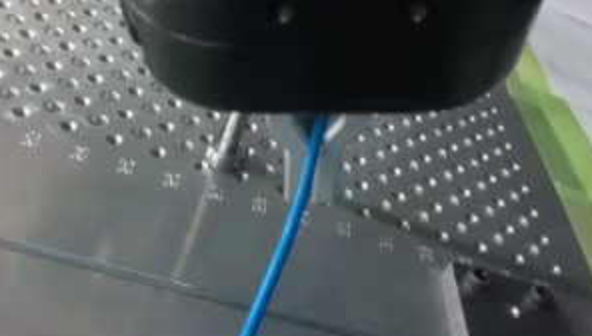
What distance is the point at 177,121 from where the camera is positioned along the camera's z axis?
290mm

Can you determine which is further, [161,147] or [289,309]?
[161,147]

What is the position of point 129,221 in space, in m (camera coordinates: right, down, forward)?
(-0.065, 0.021, 0.233)

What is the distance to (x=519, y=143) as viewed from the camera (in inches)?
15.44

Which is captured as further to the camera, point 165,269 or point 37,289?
point 165,269

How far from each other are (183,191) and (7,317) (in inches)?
3.50

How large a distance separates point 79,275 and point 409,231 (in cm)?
15.2

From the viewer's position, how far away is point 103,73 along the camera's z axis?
0.977ft

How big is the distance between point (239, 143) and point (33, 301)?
12.8 centimetres

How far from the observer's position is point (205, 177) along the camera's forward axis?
0.267 meters

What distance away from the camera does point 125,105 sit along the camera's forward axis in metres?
0.285

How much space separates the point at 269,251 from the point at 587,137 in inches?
11.36

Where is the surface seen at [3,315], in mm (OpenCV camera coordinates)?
(-92, 46, 187)

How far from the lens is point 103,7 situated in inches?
13.54

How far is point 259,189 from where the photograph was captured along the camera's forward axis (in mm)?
274

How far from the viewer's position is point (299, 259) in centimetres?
25.0

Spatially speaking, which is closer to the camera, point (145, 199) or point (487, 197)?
point (145, 199)

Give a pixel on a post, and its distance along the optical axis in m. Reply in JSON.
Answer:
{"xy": [233, 141], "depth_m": 0.272}
